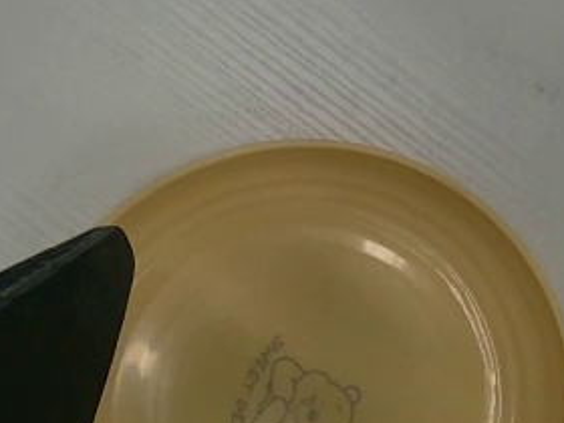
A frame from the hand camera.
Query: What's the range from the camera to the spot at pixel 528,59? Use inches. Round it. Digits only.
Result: 12
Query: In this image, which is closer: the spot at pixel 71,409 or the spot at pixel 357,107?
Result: spot at pixel 71,409
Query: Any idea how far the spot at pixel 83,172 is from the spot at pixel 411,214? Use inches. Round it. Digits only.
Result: 5
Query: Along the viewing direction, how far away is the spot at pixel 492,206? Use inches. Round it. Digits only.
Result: 12
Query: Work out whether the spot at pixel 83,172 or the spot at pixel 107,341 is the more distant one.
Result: spot at pixel 83,172
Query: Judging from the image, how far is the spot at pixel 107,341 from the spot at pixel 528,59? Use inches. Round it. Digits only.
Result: 9
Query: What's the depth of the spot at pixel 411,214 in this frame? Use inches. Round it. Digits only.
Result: 11
